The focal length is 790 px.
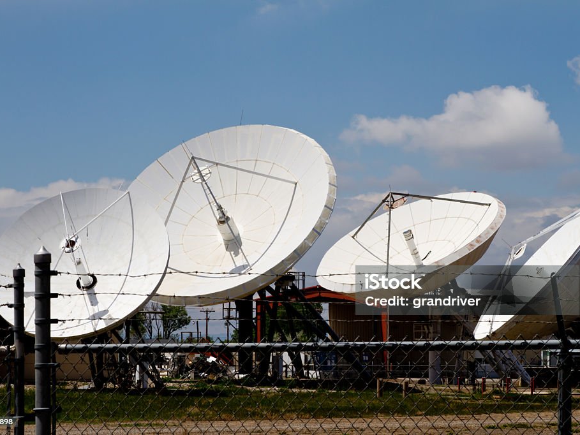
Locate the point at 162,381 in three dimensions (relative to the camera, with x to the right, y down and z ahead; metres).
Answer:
(-4.91, 6.30, 30.31)

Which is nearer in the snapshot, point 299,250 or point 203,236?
point 299,250

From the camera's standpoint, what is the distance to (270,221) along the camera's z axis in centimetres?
3130

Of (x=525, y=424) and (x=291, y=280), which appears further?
(x=291, y=280)

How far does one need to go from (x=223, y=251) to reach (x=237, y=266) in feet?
5.25

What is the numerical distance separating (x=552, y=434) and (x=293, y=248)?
1599cm

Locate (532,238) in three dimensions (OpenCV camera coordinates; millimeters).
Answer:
(10209, 900, 33136)

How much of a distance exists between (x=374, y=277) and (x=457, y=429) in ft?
64.4

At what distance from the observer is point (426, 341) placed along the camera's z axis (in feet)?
21.4

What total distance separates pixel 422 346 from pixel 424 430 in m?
8.48

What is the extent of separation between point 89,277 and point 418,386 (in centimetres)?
1642

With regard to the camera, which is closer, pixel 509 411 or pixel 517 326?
pixel 509 411

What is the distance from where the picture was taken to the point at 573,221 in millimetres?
29432

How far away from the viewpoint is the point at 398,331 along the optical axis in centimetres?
4999

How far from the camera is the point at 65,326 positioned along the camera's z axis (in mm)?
26234

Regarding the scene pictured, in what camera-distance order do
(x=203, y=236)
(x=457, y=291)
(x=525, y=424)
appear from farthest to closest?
1. (x=457, y=291)
2. (x=203, y=236)
3. (x=525, y=424)

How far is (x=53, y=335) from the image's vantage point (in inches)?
1013

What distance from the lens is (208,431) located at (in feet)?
47.1

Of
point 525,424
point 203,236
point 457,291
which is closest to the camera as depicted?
point 525,424

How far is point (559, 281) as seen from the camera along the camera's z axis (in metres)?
26.6

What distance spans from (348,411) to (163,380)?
16.0m

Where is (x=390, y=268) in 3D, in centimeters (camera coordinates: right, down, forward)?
(445, 227, 3474)

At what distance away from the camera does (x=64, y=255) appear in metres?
28.0
